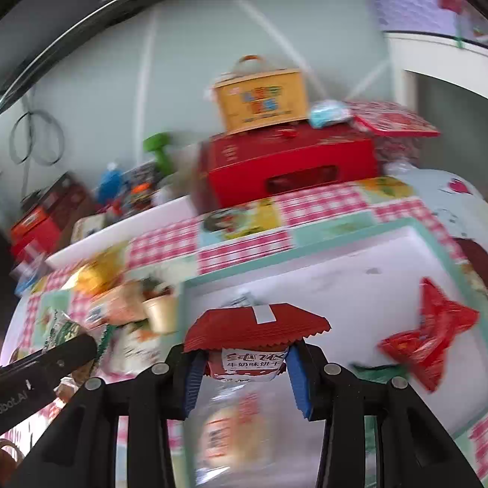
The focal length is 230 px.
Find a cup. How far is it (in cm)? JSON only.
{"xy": [160, 313], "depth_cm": 23.3}
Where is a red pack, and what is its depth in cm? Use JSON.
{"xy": [430, 338], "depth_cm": 12.5}
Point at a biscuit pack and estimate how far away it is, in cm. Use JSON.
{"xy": [252, 338], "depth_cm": 8.5}
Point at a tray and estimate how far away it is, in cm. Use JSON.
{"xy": [381, 231], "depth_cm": 23.3}
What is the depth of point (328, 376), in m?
0.07
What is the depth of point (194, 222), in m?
0.35
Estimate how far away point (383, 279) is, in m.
0.21
